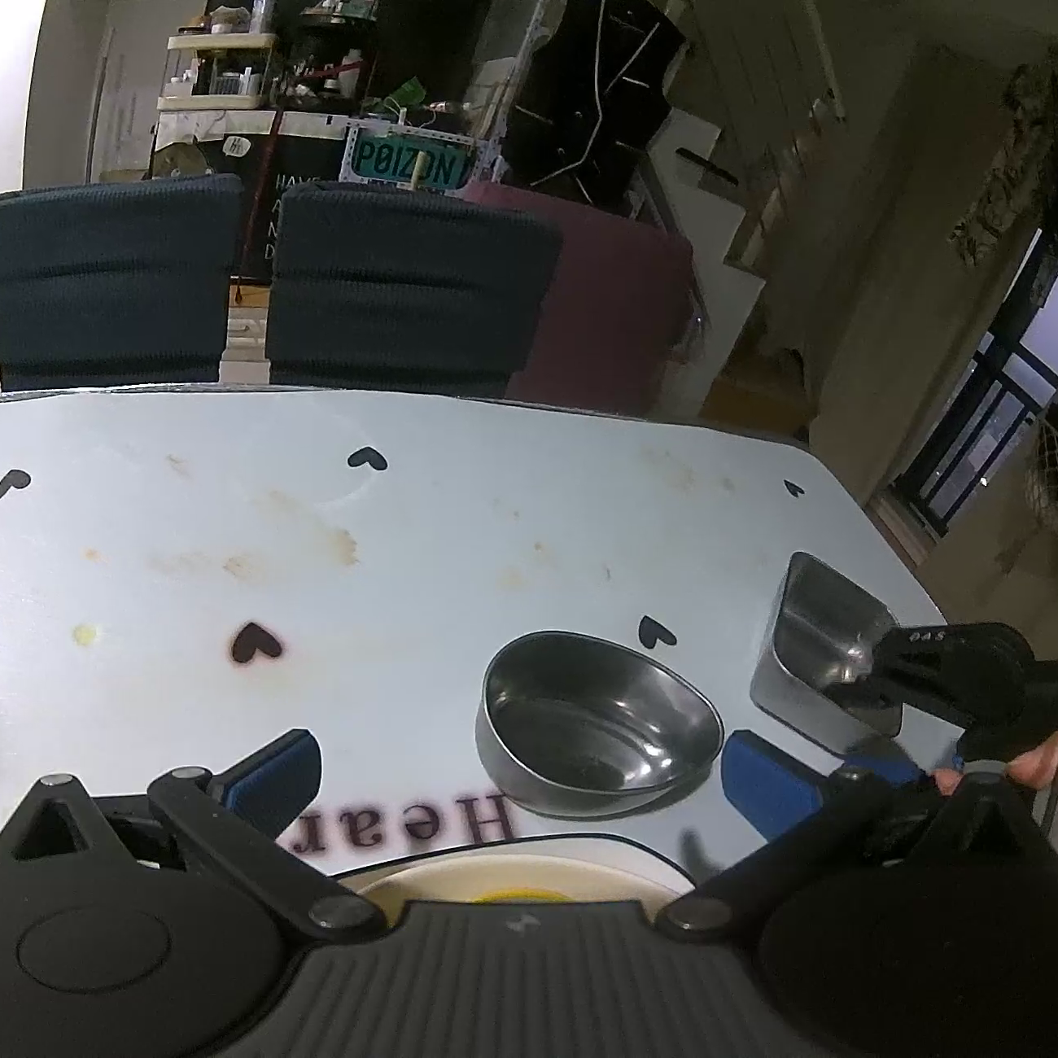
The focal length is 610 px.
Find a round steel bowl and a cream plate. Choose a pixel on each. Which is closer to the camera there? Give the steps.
Round steel bowl: pixel (596, 733), depth ≈ 31.2 cm
Cream plate: pixel (442, 876), depth ≈ 18.1 cm
Depths: 18.1 < 31.2
Answer: cream plate
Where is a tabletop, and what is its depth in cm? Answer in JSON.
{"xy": [198, 570], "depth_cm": 30.6}
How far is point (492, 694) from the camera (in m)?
0.28
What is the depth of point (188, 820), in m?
0.08
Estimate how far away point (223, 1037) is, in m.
0.04
